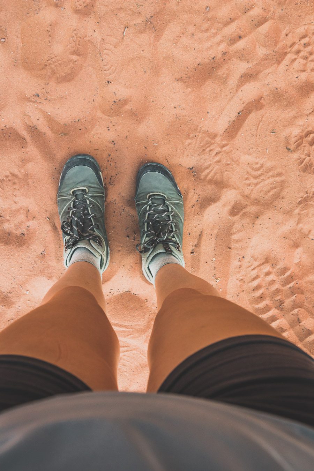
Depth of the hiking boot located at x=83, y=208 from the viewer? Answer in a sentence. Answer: In camera coordinates, the hiking boot located at x=83, y=208 has a depth of 79.2 centimeters.
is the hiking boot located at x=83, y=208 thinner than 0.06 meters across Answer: No.
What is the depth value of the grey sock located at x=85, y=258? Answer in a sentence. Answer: The depth of the grey sock located at x=85, y=258 is 70.6 centimeters.
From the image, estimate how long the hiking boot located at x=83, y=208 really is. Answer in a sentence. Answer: A ruler laid along the hiking boot located at x=83, y=208 would read about 27.1 centimeters.
